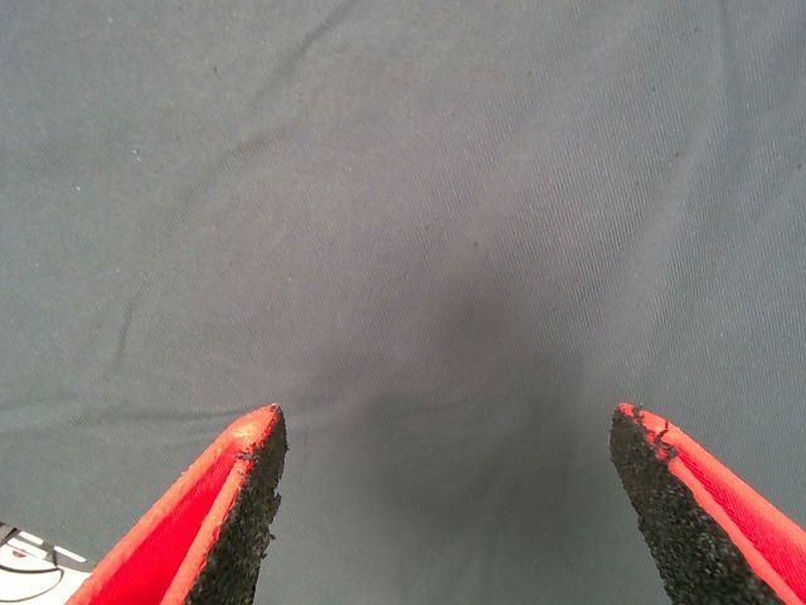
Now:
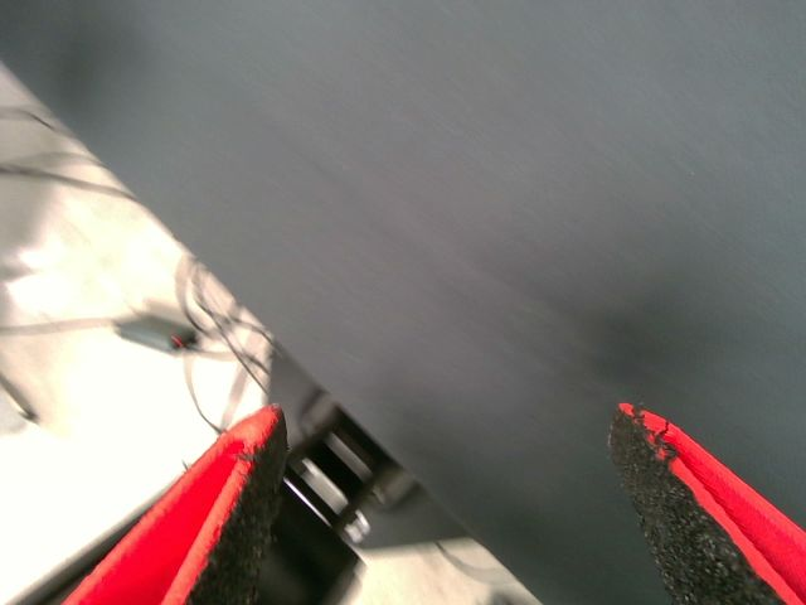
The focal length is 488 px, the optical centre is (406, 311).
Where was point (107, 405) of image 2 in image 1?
out of view
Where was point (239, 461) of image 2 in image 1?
on the gripper
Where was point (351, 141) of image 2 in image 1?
out of view
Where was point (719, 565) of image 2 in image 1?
on the gripper
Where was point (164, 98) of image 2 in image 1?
out of view
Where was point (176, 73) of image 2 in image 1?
out of view
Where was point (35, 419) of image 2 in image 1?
out of view
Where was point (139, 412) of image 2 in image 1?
out of view
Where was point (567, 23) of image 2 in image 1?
out of view
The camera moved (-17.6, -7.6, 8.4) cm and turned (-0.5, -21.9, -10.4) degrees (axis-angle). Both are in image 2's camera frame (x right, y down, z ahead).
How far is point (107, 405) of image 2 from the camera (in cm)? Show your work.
Same point in image 1: out of view, so can't triangulate
Estimated depth ≈ 143.8 cm
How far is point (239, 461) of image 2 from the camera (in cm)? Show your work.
Same point in image 1: it moves with the camera, so can't triangulate
Estimated depth ≈ 7.6 cm
